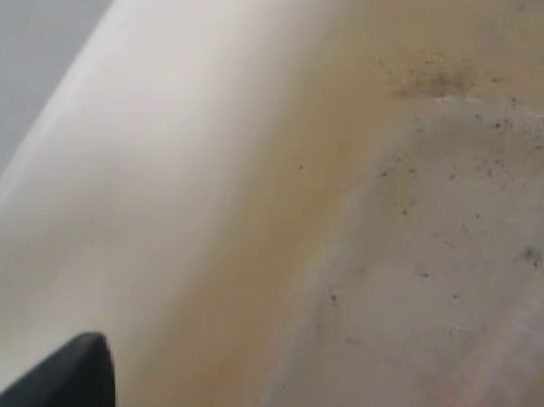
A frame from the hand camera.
Find the left/right offset of the orange-capped tube at column 503, row 383 relative to the tips of the gripper. [mm] Return JSON. Count left as positive. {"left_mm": -56}
